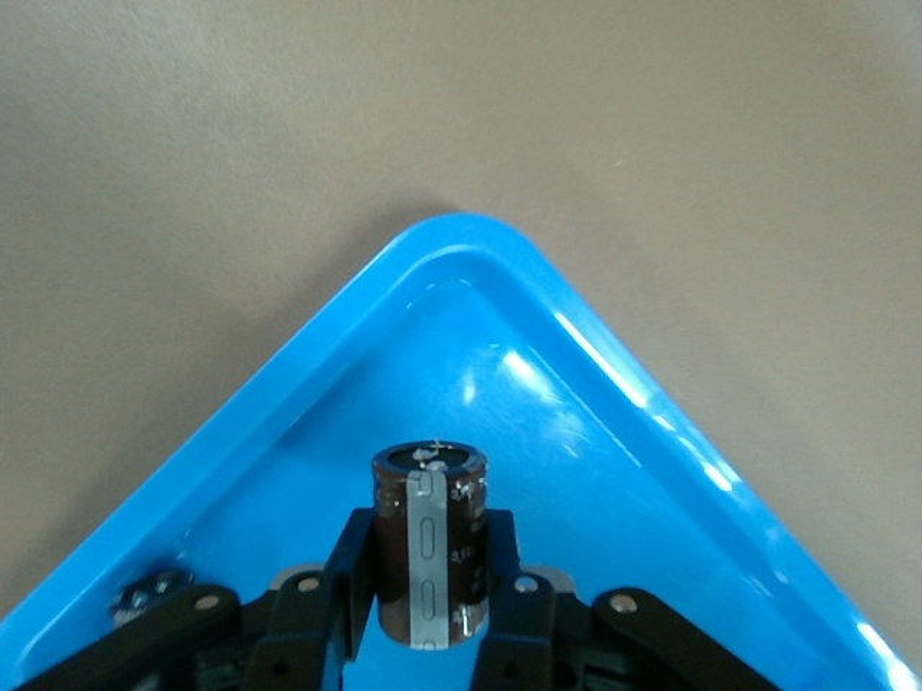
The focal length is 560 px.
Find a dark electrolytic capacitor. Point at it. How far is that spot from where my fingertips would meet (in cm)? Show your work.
Where the fingertips would meet: pixel (430, 562), depth ≈ 16.4 cm
Dark electrolytic capacitor: pixel (430, 482), depth ≈ 13.0 cm
Forward = object depth - fingertip depth = 13.0 - 16.4 = -3.4 cm
Right of the fingertips ≈ 0.2 cm
Down from the fingertips ≈ -3.2 cm
Total distance = √(forward² + right² + down²) = √((-3.4)² + 0.2² + (-3.2)²) = 4.7 cm
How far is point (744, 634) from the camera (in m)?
0.267
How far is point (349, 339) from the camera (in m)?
0.198
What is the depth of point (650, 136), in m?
0.232
